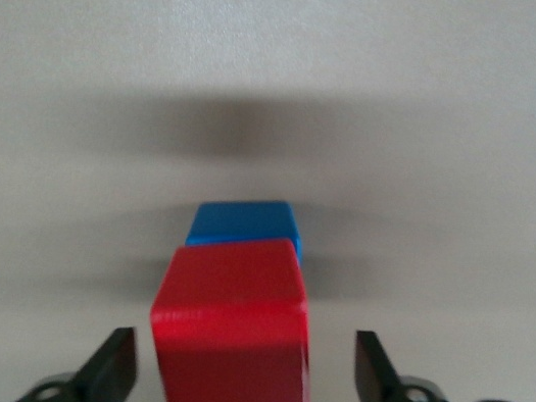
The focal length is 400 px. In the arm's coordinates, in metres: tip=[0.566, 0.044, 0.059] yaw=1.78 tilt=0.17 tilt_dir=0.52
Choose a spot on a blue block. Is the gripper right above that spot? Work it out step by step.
Blue block: pixel (244, 222)
Going straight down, the gripper lands at: (249, 341)
Gap right in the image ≈ -0.002 m
Gap up in the image ≈ 0.040 m
Image right, in the arm's axes = (cos(yaw), sin(yaw)) = (cos(1.78), sin(1.78)) = (-0.208, 0.978)
Image up, in the arm's axes = (-sin(yaw), cos(yaw)) = (-0.978, -0.208)
Move = gap right × image right + gap up × image up = -0.002 × (-0.208, 0.978) + 0.040 × (-0.978, -0.208) = (-0.039, -0.010) m
Target = tip + move = (0.566, 0.044) + (-0.039, -0.010) = (0.527, 0.034) m
Distance to move = √((-0.039)² + (-0.010)²) = 0.040 m
Lined up (within 0.02 m)? 0.040 ≥ 0.02, so no
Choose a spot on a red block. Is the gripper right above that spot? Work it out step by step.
Red block: pixel (233, 343)
Going straight down, the gripper lands at: (249, 341)
Gap right in the image ≈ -0.005 m
Gap up in the image ≈ 0.025 m
Image right, in the arm's axes = (cos(yaw), sin(yaw)) = (cos(1.78), sin(1.78)) = (-0.208, 0.978)
Image up, in the arm's axes = (-sin(yaw), cos(yaw)) = (-0.978, -0.208)
Move = gap right × image right + gap up × image up = -0.005 × (-0.208, 0.978) + 0.025 × (-0.978, -0.208) = (-0.023, -0.010) m
Target = tip + move = (0.566, 0.044) + (-0.023, -0.010) = (0.543, 0.034) m
Distance to move = √((-0.023)² + (-0.010)²) = 0.025 m
Lined up (within 0.02 m)? 0.025 ≥ 0.02, so no
